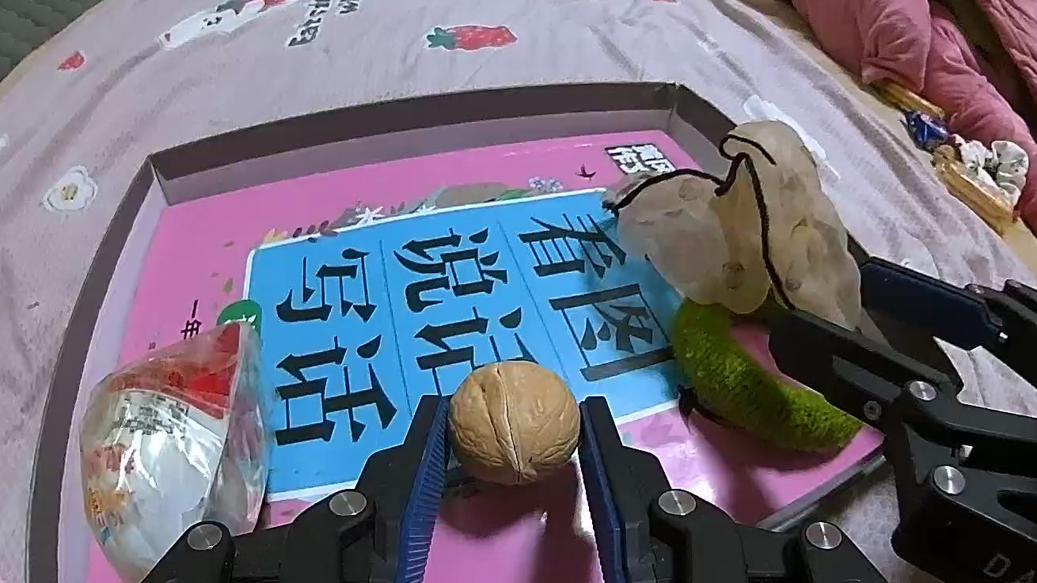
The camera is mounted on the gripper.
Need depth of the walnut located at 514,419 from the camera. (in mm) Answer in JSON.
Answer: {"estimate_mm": 104}
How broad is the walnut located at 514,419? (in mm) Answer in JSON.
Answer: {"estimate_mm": 30}
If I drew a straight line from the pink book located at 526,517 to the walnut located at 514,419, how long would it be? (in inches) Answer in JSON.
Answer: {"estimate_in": 1.5}
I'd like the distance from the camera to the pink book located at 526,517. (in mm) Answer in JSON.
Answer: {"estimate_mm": 123}
